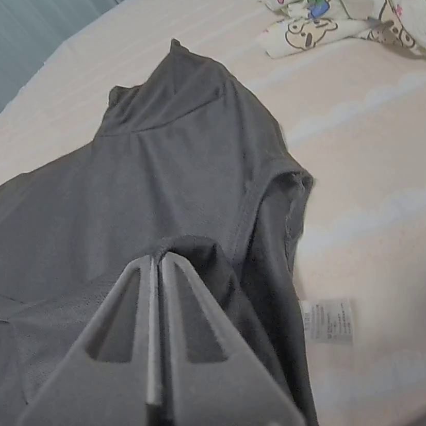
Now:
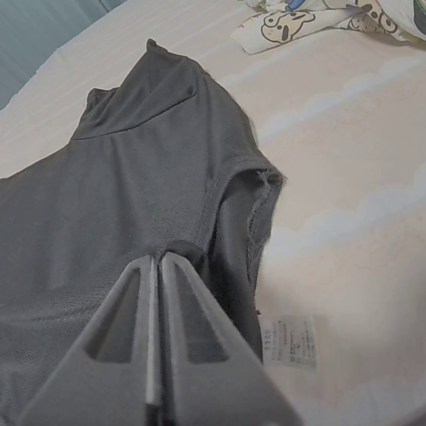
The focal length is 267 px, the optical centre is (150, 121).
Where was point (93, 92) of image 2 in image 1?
[115, 89]
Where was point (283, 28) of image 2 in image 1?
[307, 35]
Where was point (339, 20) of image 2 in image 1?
[360, 31]
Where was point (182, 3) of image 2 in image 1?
[197, 0]
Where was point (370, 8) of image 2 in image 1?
[392, 24]
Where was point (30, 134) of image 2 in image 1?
[46, 128]
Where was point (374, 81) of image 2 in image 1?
[393, 92]
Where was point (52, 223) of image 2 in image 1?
[85, 219]
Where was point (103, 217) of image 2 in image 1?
[140, 214]
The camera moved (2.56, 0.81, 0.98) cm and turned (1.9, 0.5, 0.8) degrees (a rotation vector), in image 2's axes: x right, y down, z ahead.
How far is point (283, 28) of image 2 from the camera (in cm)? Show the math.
Match in image 1: (307, 35)
Lens distortion: too large to triangulate
Depth ≈ 21.8 cm
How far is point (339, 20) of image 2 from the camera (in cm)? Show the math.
Match in image 1: (360, 31)
Lens distortion: too large to triangulate
Depth ≈ 19.0 cm
